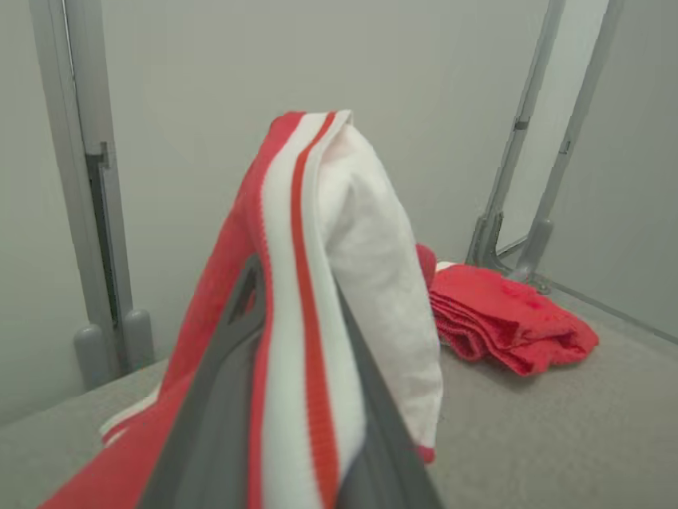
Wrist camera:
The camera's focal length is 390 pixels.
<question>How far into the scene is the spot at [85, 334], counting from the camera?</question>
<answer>51.4 centimetres</answer>
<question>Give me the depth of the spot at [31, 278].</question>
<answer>44.1 centimetres</answer>
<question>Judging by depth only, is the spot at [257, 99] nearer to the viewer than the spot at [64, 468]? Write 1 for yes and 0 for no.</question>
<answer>0</answer>
